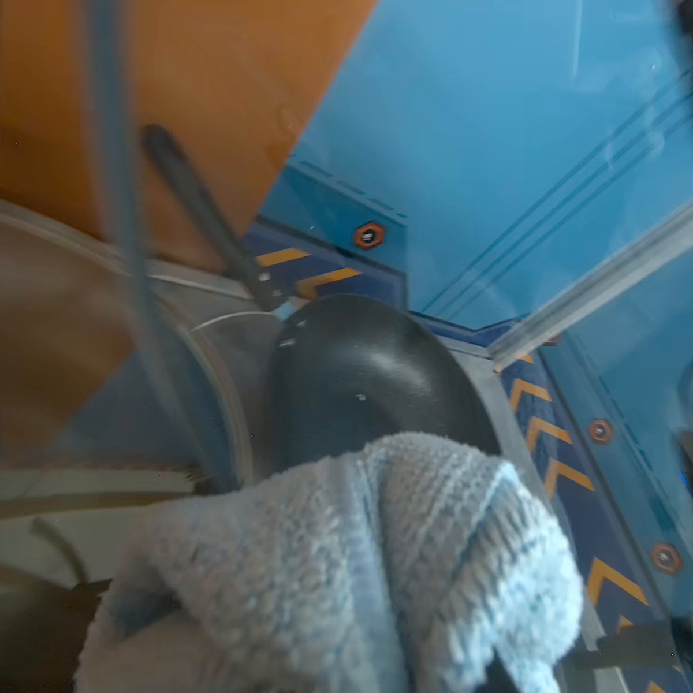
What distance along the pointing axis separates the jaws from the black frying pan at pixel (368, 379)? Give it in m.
Approx. 0.363 metres.

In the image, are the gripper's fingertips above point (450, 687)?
Yes.

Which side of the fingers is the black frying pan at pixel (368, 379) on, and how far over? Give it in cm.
4.2 centimetres to the left or so.

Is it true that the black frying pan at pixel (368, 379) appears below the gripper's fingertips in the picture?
No.

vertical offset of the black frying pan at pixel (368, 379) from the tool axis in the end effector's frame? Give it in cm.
Shift 18.0 centimetres down.

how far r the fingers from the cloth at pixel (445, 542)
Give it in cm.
Distance is 3.5 centimetres.

